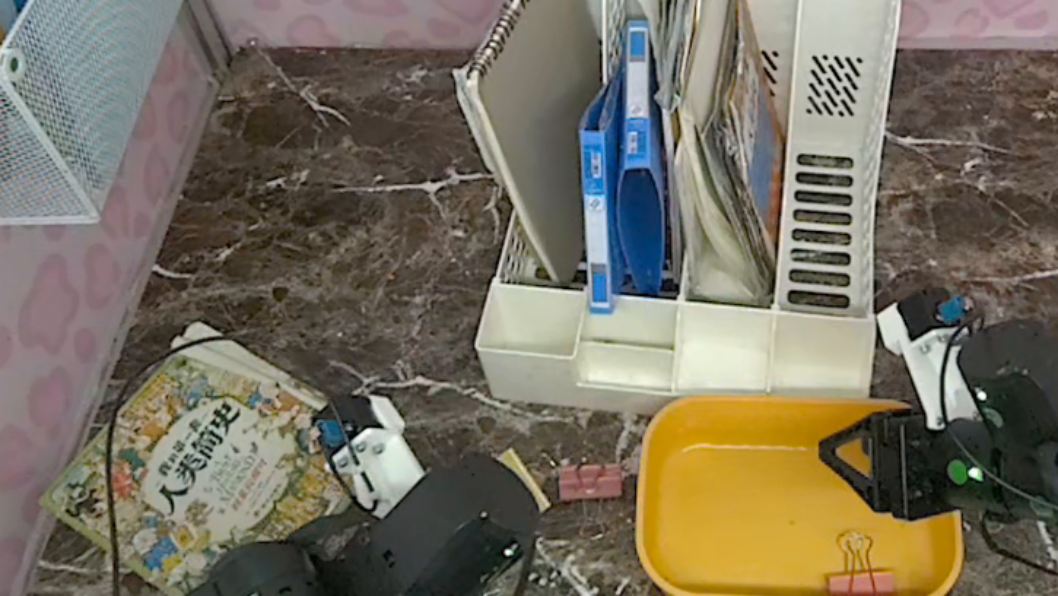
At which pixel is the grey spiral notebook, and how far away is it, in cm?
(526, 75), 86.8 cm
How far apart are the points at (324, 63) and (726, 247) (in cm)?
54.4
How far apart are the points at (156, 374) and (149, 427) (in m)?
0.051
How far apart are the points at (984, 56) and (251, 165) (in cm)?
80.4
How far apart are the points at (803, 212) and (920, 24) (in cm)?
30.3
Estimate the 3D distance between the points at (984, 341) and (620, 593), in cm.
38.2
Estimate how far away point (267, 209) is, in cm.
110.2
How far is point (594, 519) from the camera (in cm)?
89.4
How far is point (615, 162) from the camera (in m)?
0.860
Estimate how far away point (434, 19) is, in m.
1.237
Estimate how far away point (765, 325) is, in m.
0.913
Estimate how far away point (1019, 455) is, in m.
0.644
